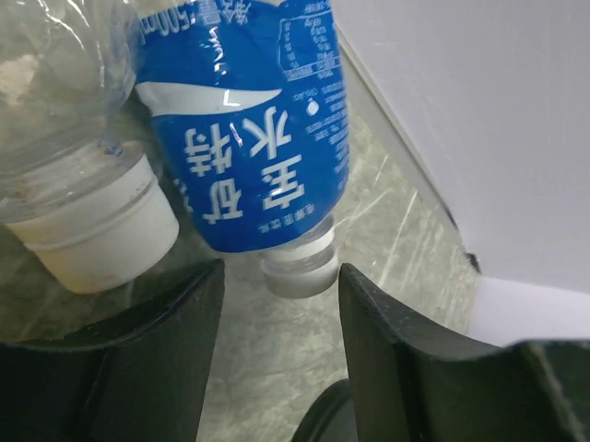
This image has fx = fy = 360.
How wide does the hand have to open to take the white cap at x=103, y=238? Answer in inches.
Just about 0.8 inches.
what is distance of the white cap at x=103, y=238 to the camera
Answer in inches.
Looks like 2.9 inches.
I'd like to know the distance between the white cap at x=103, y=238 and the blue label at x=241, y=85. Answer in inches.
Looks like 1.8 inches.
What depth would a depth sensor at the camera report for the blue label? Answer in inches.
I'd say 3.4 inches.
